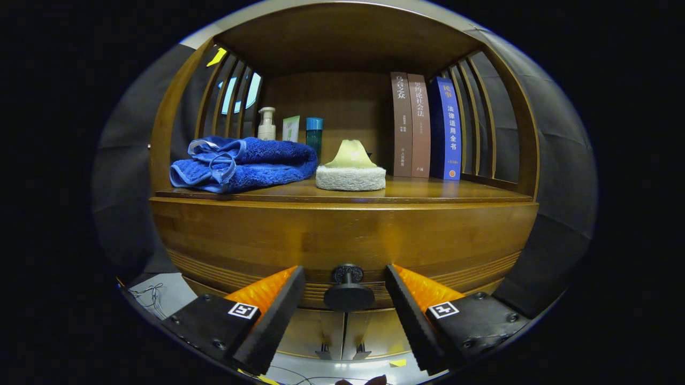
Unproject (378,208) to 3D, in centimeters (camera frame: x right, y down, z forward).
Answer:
(2.2, 0.7, 12.3)

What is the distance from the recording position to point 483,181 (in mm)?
257

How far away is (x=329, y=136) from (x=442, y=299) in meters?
0.463

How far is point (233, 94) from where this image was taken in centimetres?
25.8

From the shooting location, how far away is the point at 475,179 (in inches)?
10.99

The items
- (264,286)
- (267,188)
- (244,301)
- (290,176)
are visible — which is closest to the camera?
(244,301)

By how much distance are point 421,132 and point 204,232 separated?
37.7 cm

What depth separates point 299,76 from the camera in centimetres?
38.3

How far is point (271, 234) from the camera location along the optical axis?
4.92 inches

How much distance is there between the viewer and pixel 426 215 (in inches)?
4.88

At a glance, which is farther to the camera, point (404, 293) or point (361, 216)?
point (361, 216)

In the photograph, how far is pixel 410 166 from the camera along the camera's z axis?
0.314 meters

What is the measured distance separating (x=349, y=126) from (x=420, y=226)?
0.402 meters

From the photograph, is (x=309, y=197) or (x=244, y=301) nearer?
(x=244, y=301)

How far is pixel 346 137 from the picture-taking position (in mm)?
445

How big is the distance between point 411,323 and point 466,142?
38.8 centimetres

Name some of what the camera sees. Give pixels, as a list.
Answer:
- blue towel (243, 163)
- countertop (455, 190)

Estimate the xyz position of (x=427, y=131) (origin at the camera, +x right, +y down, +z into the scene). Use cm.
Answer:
(15.6, -15.3, 29.2)
